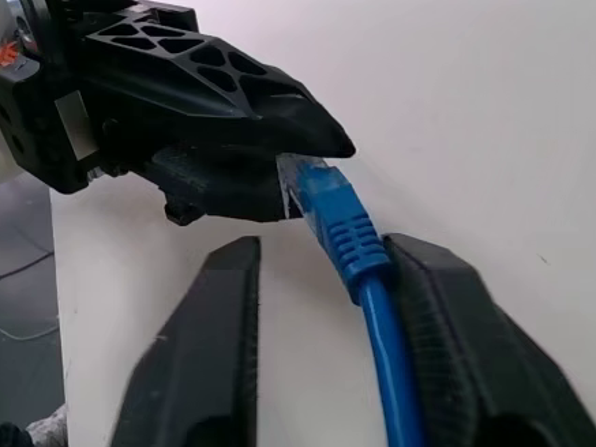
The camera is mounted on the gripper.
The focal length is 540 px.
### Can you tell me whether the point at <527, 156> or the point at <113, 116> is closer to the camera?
The point at <113, 116>.

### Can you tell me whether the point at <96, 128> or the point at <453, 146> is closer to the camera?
The point at <96, 128>.

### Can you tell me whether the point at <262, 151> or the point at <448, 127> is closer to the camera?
The point at <262, 151>.

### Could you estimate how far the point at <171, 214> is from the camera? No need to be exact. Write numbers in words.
One hundred seventy-nine millimetres.

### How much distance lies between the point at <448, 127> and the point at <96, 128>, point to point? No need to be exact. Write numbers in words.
One hundred thirty millimetres.

